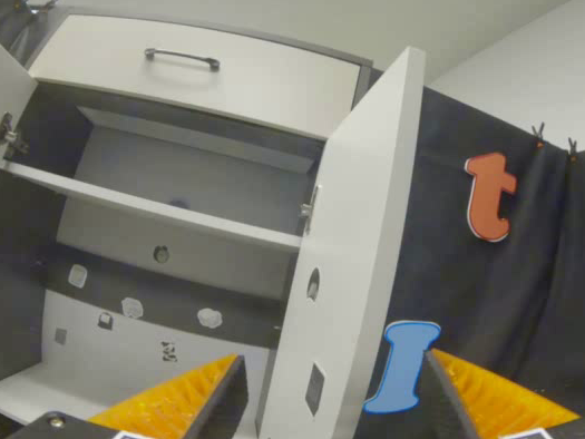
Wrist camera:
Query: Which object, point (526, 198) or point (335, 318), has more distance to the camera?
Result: point (526, 198)
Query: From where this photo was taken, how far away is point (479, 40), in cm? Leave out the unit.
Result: 200.5
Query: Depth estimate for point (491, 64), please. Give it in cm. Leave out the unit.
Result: 190.9
